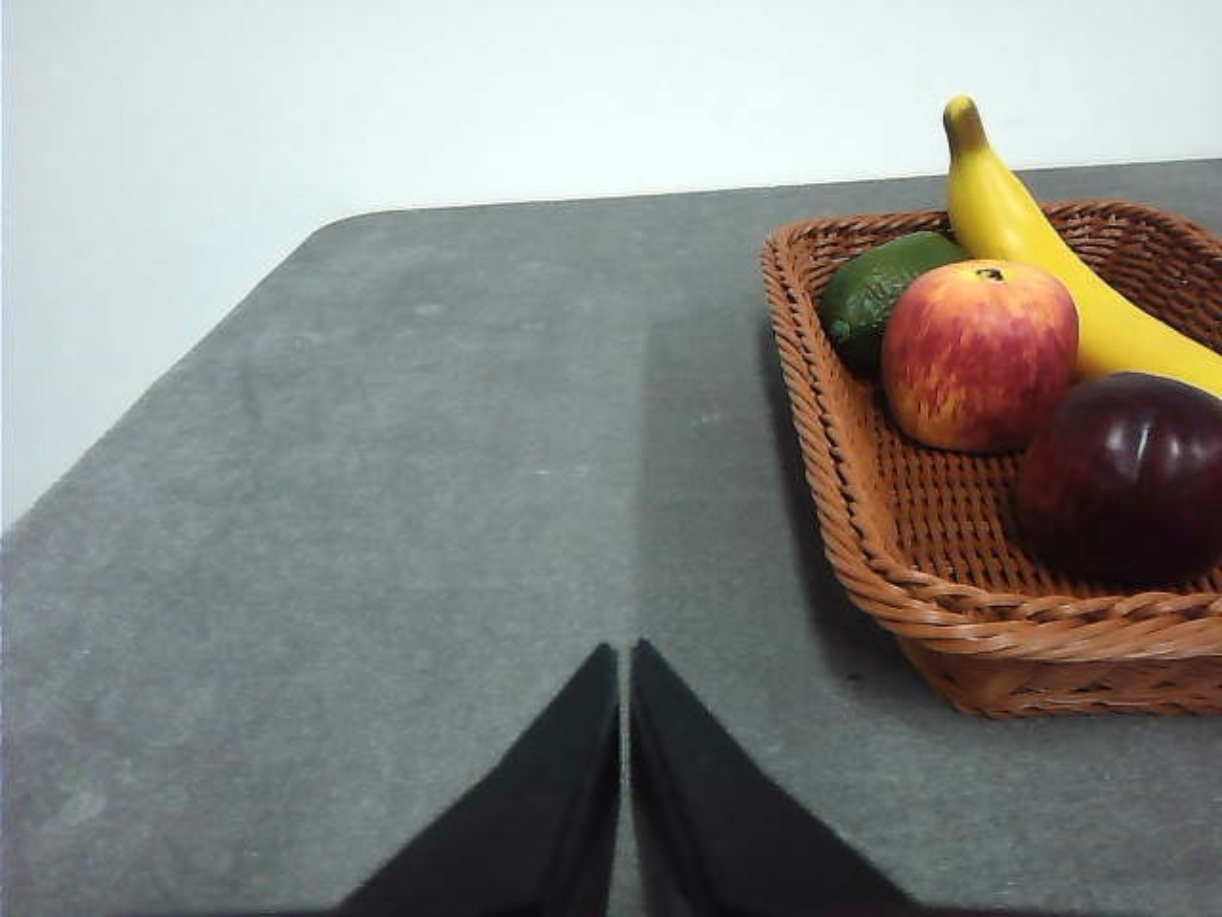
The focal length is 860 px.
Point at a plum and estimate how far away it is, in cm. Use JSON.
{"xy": [1127, 476], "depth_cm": 24.3}
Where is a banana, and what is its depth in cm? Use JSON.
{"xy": [1043, 249], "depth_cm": 36.7}
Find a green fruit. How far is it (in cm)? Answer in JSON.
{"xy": [884, 287], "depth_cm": 36.8}
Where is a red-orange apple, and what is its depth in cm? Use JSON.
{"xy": [976, 352], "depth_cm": 30.8}
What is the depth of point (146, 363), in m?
0.789
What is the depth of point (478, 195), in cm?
70.8
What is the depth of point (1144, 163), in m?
0.674
